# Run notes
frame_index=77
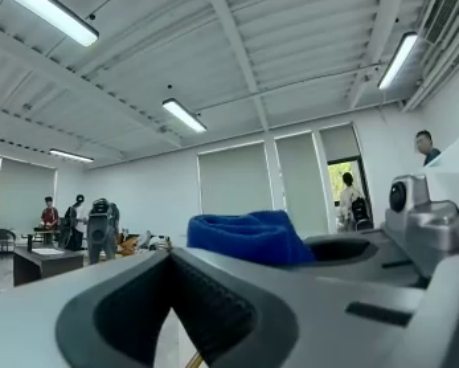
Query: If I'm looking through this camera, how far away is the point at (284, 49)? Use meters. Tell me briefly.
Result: 2.21 meters, roughly.
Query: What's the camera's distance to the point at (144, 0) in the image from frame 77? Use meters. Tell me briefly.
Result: 1.17 meters from the camera.
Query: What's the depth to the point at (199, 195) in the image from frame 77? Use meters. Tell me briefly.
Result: About 4.47 meters.
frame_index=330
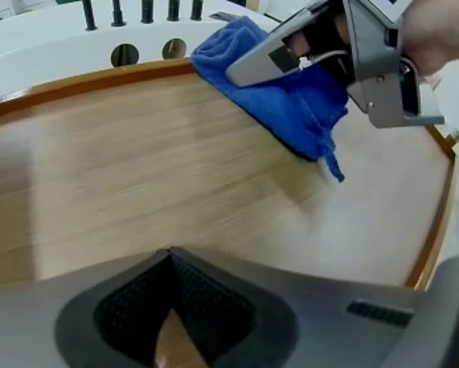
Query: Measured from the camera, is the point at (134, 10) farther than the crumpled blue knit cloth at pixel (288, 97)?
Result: Yes
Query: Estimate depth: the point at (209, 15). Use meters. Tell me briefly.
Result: It's roughly 0.70 meters from the lens.
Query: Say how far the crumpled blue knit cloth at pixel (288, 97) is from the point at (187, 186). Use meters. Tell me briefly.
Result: Roughly 0.11 meters in a straight line.
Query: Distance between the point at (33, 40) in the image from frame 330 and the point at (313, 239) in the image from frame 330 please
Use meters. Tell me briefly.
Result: About 0.86 meters.
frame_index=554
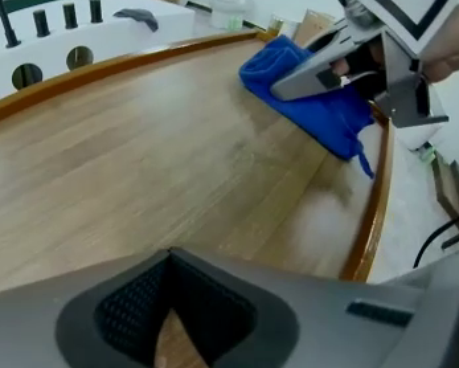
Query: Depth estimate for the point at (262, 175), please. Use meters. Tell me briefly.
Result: The depth is 0.17 meters.
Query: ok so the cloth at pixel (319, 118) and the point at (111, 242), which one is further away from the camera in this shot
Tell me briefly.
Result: The cloth at pixel (319, 118) is more distant.
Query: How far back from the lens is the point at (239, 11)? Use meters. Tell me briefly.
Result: The point at (239, 11) sits about 2.33 meters away.
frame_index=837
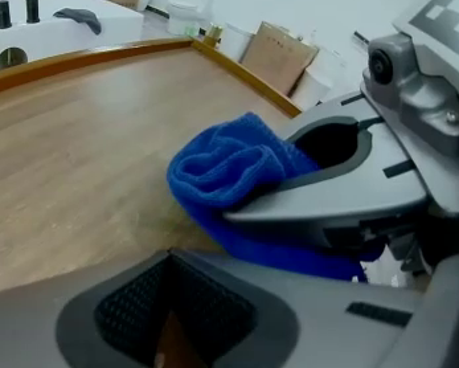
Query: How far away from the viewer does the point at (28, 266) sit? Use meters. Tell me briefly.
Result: The point at (28, 266) sits about 0.07 meters away.
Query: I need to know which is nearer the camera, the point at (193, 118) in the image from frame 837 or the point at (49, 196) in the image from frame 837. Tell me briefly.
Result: The point at (49, 196) in the image from frame 837 is in front.
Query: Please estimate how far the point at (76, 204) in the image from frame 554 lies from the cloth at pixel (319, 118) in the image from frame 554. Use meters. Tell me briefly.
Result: I get 0.23 meters.
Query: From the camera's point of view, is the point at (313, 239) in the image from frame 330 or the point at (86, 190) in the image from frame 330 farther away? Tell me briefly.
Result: The point at (313, 239) in the image from frame 330, by depth.
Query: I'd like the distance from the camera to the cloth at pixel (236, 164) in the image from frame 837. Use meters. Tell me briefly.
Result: Estimated at 0.11 meters.
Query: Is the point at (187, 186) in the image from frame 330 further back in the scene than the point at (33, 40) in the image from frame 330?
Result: No
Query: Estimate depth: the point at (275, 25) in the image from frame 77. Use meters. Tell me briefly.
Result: Close to 1.80 meters.
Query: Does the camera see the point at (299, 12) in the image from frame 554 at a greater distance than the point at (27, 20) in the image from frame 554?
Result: Yes
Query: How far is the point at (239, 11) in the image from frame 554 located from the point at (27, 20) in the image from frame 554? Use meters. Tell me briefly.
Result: Straight line: 2.87 meters.
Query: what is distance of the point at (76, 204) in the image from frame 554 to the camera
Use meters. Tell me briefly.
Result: 0.10 meters or so.
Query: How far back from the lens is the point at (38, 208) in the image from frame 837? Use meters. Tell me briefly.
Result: About 0.08 meters.
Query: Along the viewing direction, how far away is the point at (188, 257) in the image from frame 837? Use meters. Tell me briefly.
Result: The point at (188, 257) in the image from frame 837 sits about 0.10 meters away.
